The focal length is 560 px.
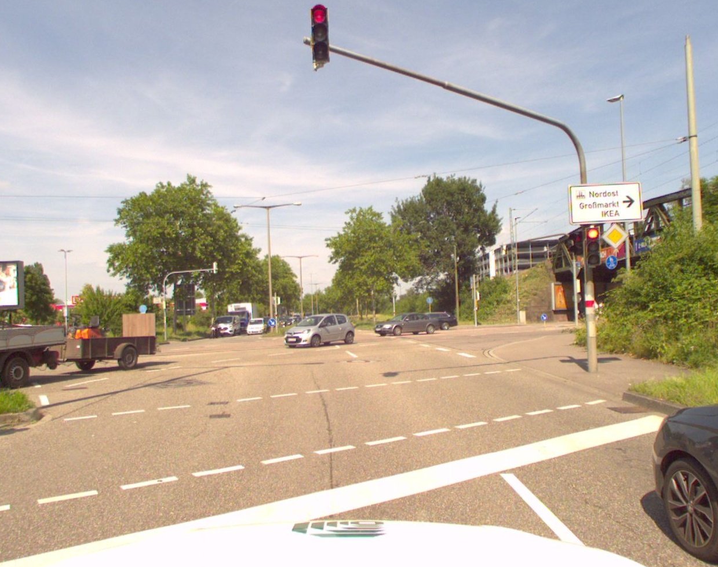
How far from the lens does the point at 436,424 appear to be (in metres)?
7.28

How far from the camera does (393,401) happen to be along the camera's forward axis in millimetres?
9274

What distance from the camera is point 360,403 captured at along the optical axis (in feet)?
29.8

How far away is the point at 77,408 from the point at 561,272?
57337 millimetres

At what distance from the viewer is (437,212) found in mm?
65718

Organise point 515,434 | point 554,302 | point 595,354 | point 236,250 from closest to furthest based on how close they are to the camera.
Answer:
1. point 515,434
2. point 595,354
3. point 236,250
4. point 554,302

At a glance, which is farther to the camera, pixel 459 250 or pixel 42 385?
pixel 459 250

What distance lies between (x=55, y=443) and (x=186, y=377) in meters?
6.96

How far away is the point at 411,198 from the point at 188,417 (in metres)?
60.0

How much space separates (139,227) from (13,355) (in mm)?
33889

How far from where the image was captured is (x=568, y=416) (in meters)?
7.87

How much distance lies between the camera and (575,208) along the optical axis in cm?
1252

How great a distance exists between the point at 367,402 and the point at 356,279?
67939mm

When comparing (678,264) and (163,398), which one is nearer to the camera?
(163,398)

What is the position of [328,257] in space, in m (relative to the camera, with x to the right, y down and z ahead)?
(-3.36, -2.71, 60.34)

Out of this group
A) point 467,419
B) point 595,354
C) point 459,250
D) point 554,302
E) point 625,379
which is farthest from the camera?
point 459,250

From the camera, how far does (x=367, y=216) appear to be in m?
60.9

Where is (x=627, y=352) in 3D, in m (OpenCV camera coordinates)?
(7.49, 1.94, 16.14)

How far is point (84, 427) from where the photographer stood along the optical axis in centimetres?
743

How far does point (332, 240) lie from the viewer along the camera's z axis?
6005 centimetres

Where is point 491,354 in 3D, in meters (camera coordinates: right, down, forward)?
(4.22, 2.26, 18.26)

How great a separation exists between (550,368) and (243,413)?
831cm

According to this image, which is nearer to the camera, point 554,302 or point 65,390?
point 65,390
